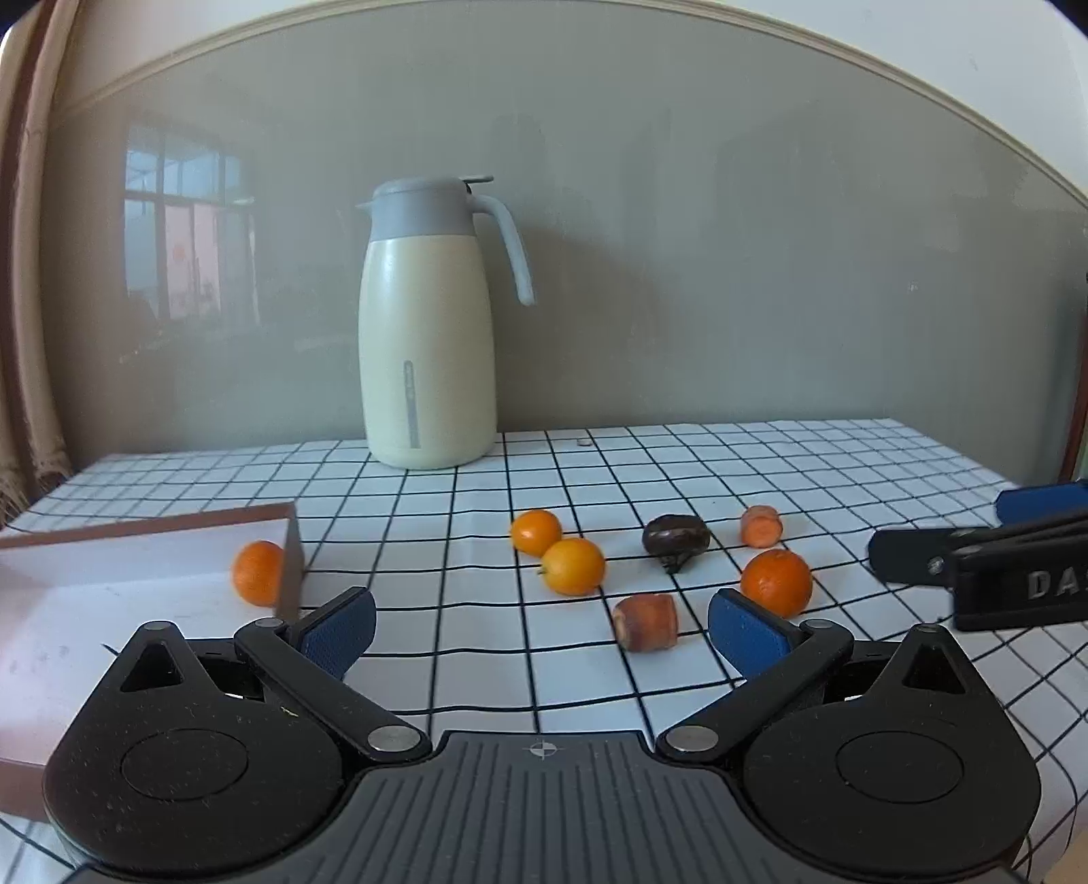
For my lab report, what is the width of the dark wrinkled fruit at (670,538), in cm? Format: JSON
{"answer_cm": 3.8}

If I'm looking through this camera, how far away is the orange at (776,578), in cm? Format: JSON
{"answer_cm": 25.1}

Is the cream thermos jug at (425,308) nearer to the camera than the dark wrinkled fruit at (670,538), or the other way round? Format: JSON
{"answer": "dark wrinkled fruit"}

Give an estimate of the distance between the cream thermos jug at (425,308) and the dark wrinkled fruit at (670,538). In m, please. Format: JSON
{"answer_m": 0.281}

